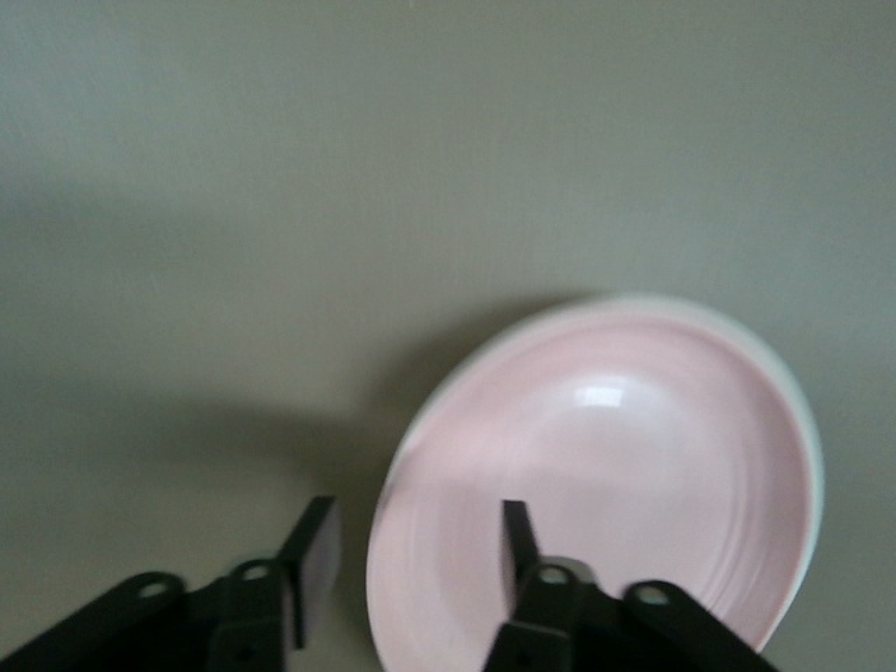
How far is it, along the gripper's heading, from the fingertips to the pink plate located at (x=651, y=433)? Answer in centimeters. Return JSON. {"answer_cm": 5.6}
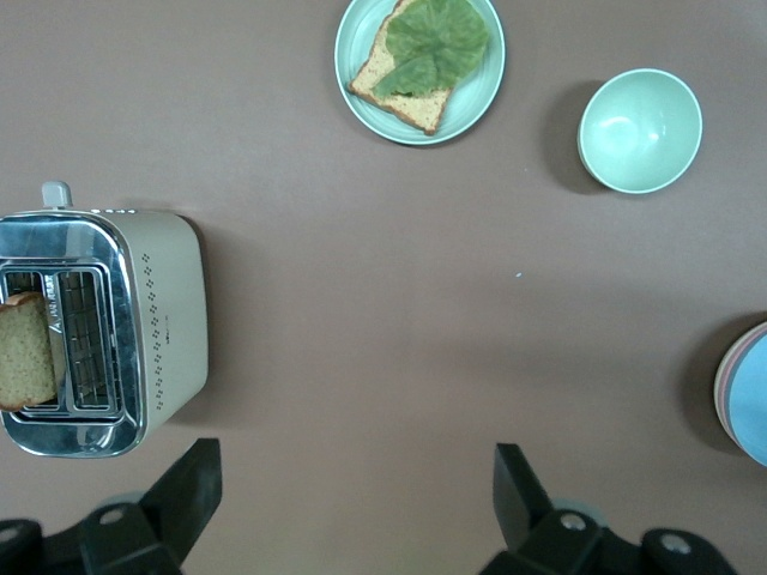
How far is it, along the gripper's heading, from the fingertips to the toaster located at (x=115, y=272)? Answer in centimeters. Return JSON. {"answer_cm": 27.9}
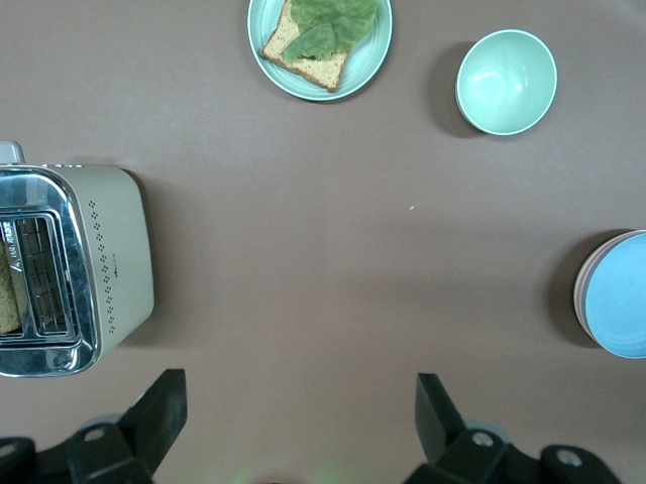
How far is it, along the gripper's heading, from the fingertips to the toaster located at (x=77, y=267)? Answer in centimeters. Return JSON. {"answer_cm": 27.8}
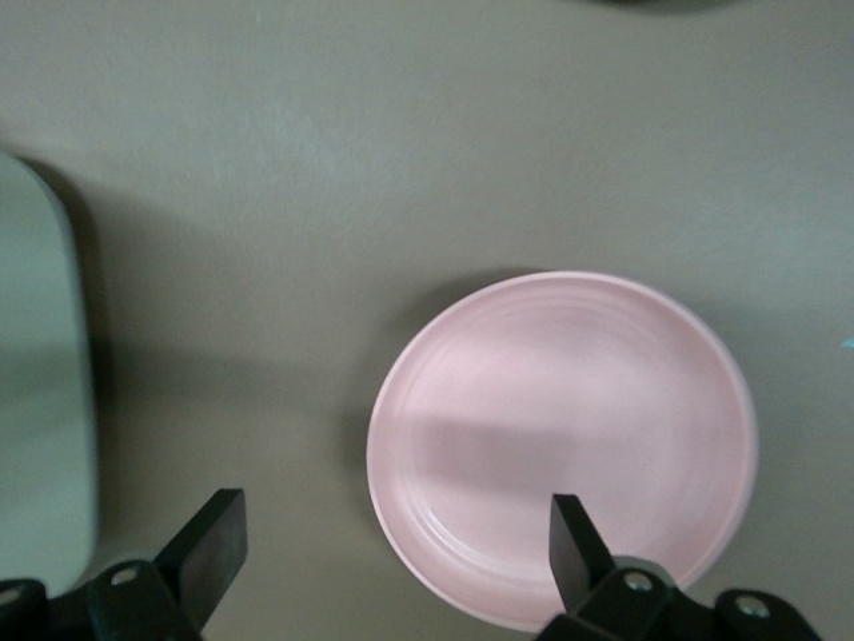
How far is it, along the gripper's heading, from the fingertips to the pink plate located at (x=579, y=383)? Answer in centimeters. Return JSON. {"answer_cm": 12.3}
